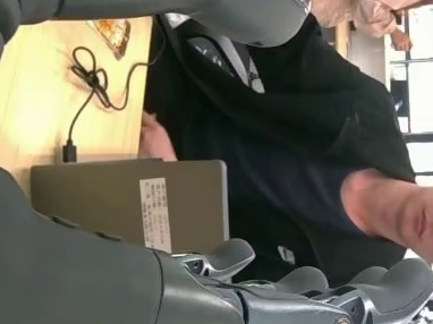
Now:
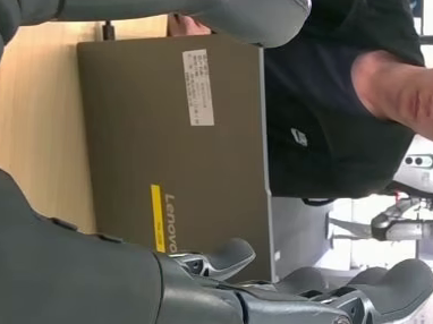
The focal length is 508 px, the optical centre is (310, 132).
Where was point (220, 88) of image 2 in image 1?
[181, 220]
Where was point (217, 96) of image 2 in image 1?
[177, 229]
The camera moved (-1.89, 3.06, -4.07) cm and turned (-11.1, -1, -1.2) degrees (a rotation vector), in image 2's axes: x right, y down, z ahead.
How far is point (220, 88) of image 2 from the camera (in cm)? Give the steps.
In image 1: (181, 220)
Lens distortion: small
Corrected for the turn = (181, 220) rotated by (11.1, 1, 1.2) degrees = (191, 118)
Shift in y = 118 − 88 = 30 px
Pixels from centre = 118 − 132 = -14 px
Depth = (focal length × move down − pixels from centre × move ahead) / shift = (508 × 3.06 − (-14) × (-4.07)) / 30 = (1554.48 − 56.98) / 30 = 1497.5 / 30 = 49.9 cm
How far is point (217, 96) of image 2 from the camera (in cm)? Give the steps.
In image 1: (177, 229)
Lens distortion: small
Corrected for the turn = (177, 229) rotated by (11.1, 1, 1.2) degrees = (188, 127)
Shift in y = 127 − 96 = 31 px
Pixels from centre = 127 − 132 = -5 px
Depth = (focal length × move down − pixels from centre × move ahead) / shift = (508 × 3.06 − (-5) × (-4.07)) / 31 = (1554.48 − 20.35) / 31 = 1534.13 / 31 = 49.5 cm
